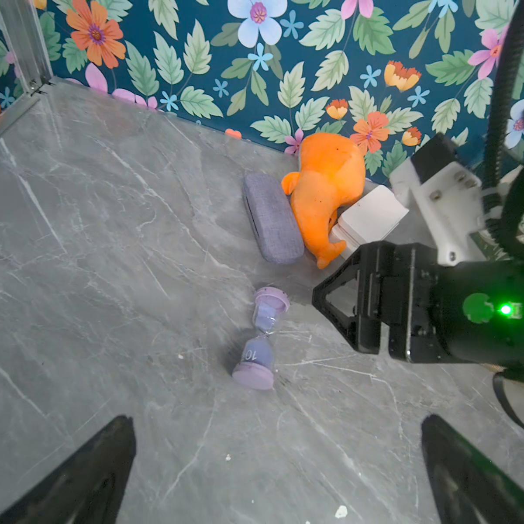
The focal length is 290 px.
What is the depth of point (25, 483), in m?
0.23
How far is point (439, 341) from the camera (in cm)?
17.5
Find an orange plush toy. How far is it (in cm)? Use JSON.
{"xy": [327, 184], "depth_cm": 44.2}
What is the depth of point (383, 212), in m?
0.47
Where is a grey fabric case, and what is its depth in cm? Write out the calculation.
Pixel: (277, 235)
Edges: (251, 225), (292, 211)
Span in pixels = sqrt((292 - 251)**2 + (225 - 211)**2) = 43 px
Real span ~ 6.2 cm
Depth = focal length * real span / span in pixels = 290 * 6.2 / 43 = 41.8 cm
